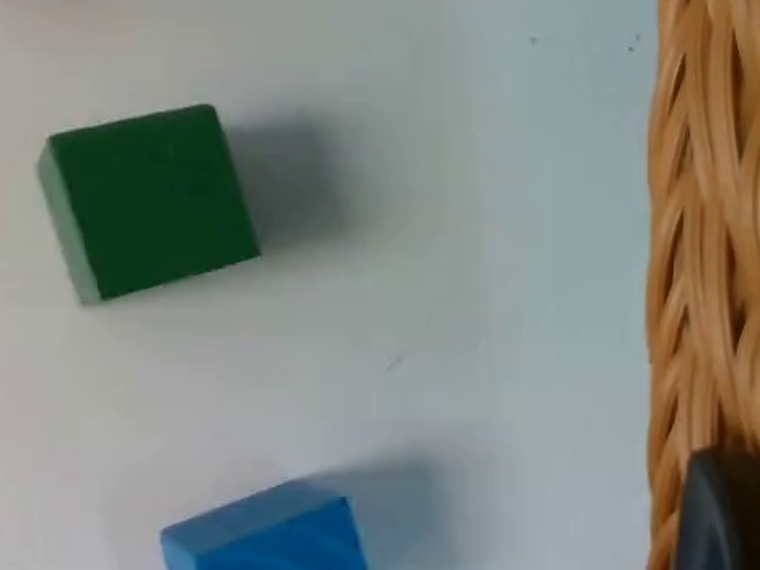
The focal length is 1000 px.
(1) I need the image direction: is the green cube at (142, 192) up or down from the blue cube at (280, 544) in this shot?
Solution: Up.
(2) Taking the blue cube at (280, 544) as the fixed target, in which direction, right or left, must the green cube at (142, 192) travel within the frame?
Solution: Right.
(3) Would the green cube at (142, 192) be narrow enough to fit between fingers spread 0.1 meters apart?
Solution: Yes.
